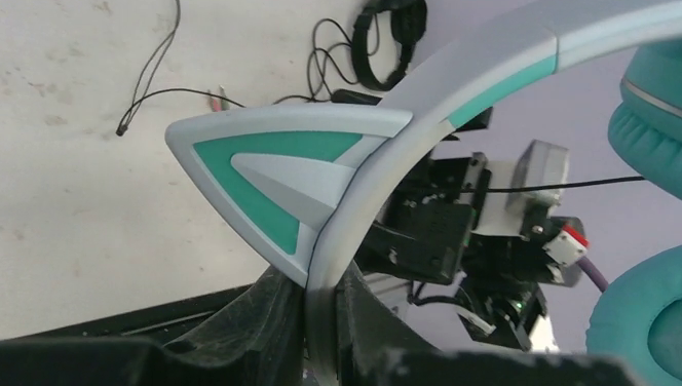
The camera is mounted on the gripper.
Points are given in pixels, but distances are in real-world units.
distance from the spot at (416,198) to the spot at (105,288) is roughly 39 cm
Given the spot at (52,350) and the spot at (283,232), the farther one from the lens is the spot at (283,232).
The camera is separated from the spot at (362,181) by 10 cm.
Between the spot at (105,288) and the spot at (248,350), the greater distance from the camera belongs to the spot at (105,288).
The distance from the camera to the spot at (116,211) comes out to 51 cm.
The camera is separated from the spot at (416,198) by 36 cm.
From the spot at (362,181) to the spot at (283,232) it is 2 cm.
